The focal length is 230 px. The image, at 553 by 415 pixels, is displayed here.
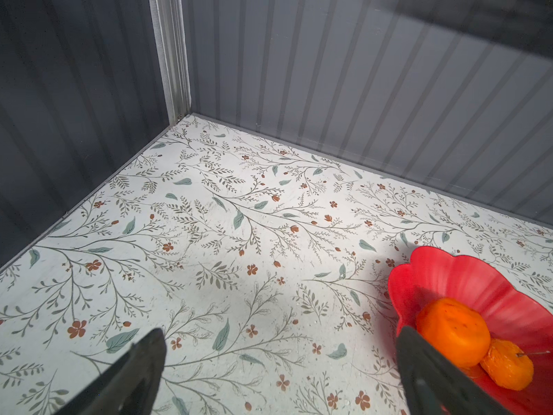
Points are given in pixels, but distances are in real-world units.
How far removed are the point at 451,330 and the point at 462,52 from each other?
0.442m

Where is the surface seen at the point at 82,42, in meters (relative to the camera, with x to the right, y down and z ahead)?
(-0.295, -0.235, 0.359)

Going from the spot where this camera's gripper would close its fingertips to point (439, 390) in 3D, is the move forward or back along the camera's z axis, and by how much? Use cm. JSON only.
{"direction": "back", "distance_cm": 2.5}

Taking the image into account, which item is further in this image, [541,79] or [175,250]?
[541,79]

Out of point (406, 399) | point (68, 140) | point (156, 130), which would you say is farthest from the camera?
point (156, 130)

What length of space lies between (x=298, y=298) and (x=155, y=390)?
10.13 inches

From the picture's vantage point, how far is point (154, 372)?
3.45 inches

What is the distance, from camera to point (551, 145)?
0.466 metres

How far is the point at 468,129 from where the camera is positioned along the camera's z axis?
1.604 feet

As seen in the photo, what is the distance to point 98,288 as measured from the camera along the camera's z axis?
0.970 ft

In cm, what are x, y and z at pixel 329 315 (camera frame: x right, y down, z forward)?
(7.3, 13.9, 31.9)

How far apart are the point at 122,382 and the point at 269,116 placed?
586 mm

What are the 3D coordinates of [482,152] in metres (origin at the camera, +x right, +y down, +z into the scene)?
(0.459, -0.115, 0.511)

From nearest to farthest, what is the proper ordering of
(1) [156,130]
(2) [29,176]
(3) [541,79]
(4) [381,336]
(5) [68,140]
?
(4) [381,336] < (2) [29,176] < (5) [68,140] < (3) [541,79] < (1) [156,130]

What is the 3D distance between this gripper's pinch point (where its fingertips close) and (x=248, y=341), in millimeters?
217

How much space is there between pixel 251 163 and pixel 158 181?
0.185 m

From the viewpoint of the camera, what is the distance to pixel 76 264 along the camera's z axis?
311 millimetres

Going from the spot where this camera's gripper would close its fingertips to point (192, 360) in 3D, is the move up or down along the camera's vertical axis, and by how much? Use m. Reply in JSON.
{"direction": "down", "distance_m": 0.109}

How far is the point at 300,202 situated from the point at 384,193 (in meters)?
0.203

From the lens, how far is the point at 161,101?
1.869 feet

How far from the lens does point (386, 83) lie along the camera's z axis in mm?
477

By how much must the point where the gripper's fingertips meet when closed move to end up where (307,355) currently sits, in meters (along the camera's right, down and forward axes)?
(0.038, 0.118, 0.190)

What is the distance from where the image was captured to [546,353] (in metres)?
0.300

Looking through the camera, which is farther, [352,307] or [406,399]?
[352,307]

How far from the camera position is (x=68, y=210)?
16.28 inches

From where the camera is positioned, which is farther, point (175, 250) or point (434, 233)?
point (434, 233)

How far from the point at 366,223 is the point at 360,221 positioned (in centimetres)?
1.2
